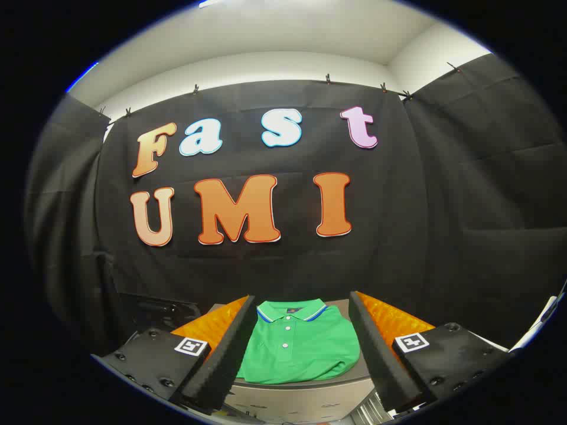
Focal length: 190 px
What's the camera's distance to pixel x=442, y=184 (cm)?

It's about 78.3 cm away.

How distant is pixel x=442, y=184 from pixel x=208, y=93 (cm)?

155.3 cm or so.

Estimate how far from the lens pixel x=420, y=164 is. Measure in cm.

Around 91.8 cm.

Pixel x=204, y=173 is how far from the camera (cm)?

Around 87.2 cm.

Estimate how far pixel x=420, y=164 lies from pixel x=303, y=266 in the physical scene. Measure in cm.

Around 99.0 cm.

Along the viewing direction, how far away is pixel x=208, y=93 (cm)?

The depth is 90.3 cm.

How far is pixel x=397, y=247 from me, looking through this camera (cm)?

88.7 cm from the camera.

